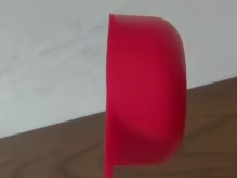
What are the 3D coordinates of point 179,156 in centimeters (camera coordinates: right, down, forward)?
(7.4, 8.4, 43.5)

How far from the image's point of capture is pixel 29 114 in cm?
66.8

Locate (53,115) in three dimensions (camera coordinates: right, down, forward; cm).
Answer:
(-12.2, 5.0, 65.0)

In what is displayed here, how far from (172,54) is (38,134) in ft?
2.002

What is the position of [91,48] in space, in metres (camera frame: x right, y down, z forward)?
(-0.040, -0.059, 0.512)

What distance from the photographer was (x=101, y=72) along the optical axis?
54.0 centimetres

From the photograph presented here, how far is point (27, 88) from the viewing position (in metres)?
0.617

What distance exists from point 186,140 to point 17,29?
294mm

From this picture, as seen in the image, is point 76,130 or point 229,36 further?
point 76,130

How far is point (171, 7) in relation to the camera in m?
0.434

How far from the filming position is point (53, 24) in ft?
1.642

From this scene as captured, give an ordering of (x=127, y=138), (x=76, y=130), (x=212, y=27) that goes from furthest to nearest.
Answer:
1. (x=76, y=130)
2. (x=212, y=27)
3. (x=127, y=138)

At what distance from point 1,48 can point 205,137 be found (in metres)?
0.346

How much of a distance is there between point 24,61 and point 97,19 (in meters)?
0.163

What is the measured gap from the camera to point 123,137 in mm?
97

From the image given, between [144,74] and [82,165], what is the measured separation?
454 mm

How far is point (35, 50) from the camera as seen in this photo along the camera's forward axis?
1.794ft

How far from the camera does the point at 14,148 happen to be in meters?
0.695

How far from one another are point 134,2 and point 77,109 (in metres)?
0.243

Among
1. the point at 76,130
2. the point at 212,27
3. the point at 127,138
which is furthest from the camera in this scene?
the point at 76,130

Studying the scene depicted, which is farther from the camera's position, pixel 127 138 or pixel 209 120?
pixel 209 120

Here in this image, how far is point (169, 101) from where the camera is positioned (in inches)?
3.84

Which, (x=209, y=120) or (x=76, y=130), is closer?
(x=209, y=120)
